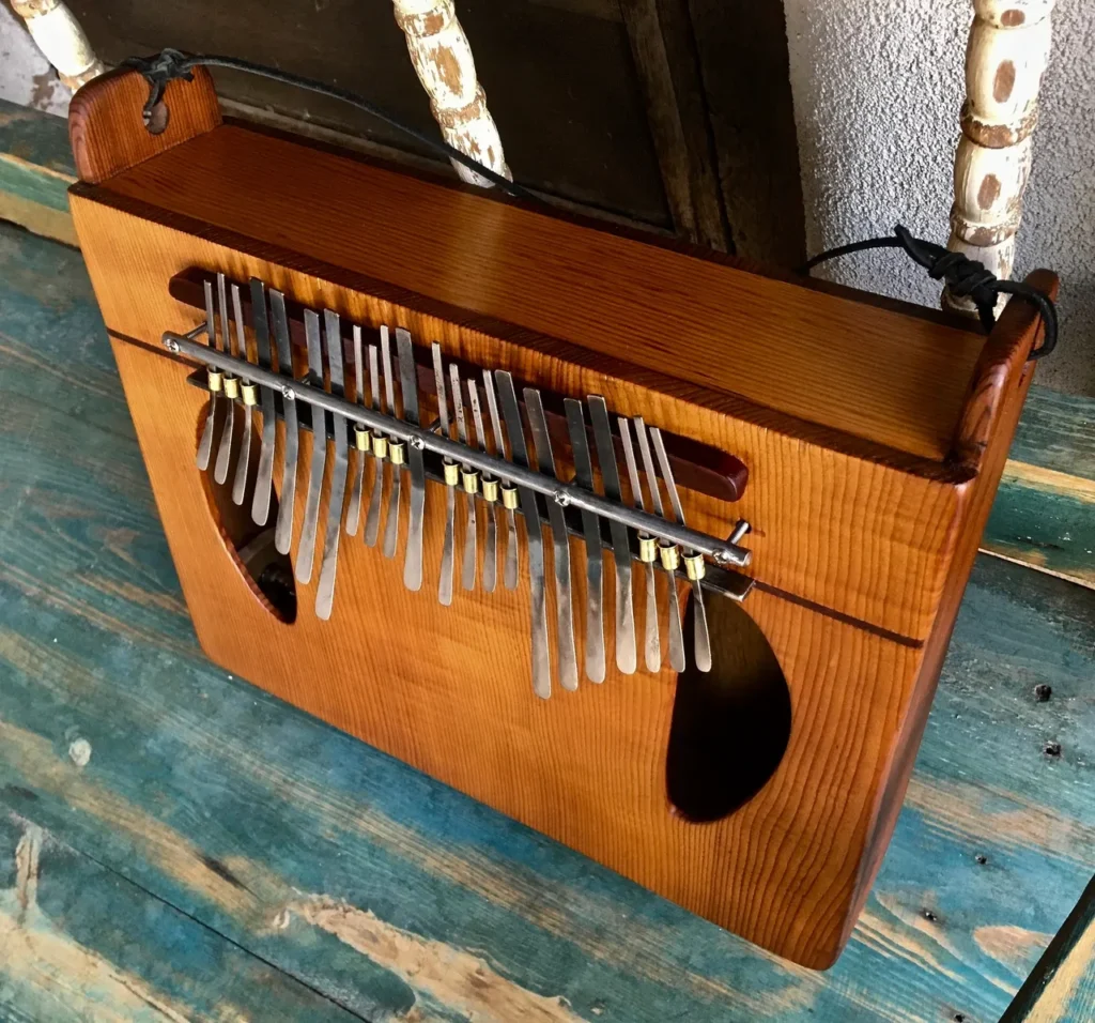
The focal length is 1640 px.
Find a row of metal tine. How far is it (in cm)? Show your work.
Location: (482, 489)
Edge pixels: (197, 331), (705, 615)
Apparent size = √((705 - 197)² + (615 - 331)²) = 582 px
Actual size ≈ 22.0 cm
Depth = focal length × actual size / apparent size = 1640 × 22.0 / 582 = 62.0 cm
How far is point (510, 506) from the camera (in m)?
0.610
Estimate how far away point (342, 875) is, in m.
0.743
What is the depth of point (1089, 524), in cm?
77.5
